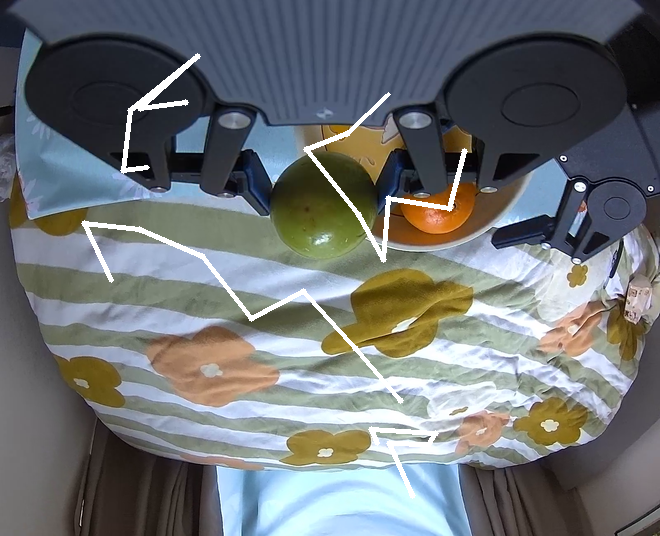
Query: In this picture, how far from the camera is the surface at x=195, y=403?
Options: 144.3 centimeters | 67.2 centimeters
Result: 67.2 centimeters
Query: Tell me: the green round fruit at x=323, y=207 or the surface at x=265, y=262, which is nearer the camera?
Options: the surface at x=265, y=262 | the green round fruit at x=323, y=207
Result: the green round fruit at x=323, y=207
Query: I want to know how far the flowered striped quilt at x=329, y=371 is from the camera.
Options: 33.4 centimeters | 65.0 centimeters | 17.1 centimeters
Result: 65.0 centimeters
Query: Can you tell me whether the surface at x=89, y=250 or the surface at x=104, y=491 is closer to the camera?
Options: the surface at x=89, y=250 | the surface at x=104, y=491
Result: the surface at x=89, y=250
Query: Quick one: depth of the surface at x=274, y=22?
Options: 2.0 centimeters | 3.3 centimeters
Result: 3.3 centimeters
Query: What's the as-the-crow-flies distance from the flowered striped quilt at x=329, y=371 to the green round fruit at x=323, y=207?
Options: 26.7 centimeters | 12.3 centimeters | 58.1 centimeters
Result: 58.1 centimeters
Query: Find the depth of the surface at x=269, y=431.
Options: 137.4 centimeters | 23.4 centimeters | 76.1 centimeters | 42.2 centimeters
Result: 76.1 centimeters
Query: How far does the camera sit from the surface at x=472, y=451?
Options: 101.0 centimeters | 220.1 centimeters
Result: 101.0 centimeters
